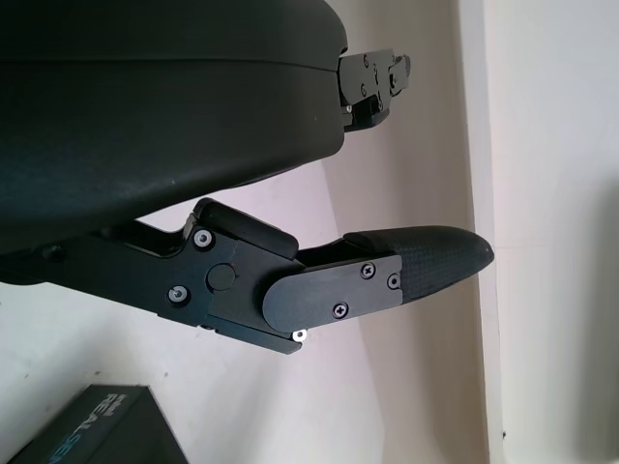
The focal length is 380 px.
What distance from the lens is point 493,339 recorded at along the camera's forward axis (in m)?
0.484

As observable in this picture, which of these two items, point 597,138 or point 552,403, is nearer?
point 597,138

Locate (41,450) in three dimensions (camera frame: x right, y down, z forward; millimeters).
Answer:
(-108, 90, 152)

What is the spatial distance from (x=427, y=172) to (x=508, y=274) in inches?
6.71

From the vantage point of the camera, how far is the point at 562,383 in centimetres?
55.3

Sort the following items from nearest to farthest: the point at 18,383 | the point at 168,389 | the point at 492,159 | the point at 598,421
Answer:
the point at 18,383 < the point at 168,389 < the point at 492,159 < the point at 598,421

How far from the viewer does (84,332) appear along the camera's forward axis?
18.4cm

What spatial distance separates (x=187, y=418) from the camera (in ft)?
0.805

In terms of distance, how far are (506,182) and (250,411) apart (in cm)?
37.4

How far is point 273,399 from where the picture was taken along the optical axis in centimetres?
35.0

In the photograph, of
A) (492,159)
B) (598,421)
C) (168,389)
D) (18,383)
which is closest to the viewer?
(18,383)

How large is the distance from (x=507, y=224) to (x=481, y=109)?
16.6 cm

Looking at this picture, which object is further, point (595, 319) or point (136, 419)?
point (595, 319)

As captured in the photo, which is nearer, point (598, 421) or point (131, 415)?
point (131, 415)

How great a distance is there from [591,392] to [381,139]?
48.3cm

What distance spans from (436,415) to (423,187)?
423 mm

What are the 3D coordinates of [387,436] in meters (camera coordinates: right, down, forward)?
(0.148, 0.393, 0.711)

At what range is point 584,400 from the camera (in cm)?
55.9

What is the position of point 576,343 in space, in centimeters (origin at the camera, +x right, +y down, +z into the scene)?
(37.2, 16.0, 52.1)

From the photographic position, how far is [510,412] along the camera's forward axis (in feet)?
1.946

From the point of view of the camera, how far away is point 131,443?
0.539ft

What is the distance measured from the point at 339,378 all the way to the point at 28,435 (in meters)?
0.411

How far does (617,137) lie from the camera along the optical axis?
406 millimetres
